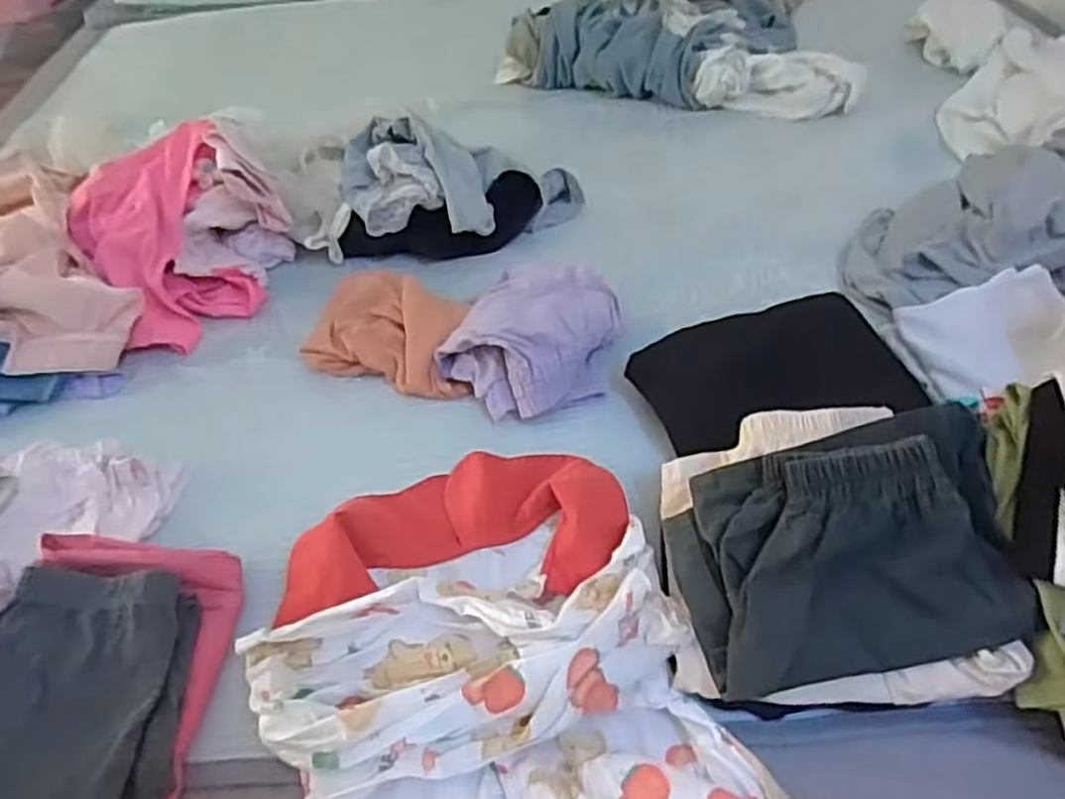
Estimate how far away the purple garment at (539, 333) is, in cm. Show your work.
Edge pixels: (443, 343), (612, 343)
Physical span ≈ 16.4 cm
Span in the image = 612 - 443 = 169 px
Focal length ≈ 770 px
Depth = focal length * physical span / span in the image = 770 * 16.4 / 169 = 74.7 cm
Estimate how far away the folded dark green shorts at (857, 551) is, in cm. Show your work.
Edge pixels: (682, 592), (999, 501)
Physical span ≈ 21.2 cm
Span in the image = sqrt((999 - 682)^2 + (592 - 501)^2) = 330 px
Depth = focal length * physical span / span in the image = 770 * 21.2 / 330 = 49.5 cm
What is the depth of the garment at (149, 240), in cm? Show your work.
Edge pixels: (158, 138), (249, 317)
Physical span ≈ 22.5 cm
Span in the image = sqrt((249 - 158)^2 + (317 - 138)^2) = 201 px
Depth = focal length * physical span / span in the image = 770 * 22.5 / 201 = 86.2 cm
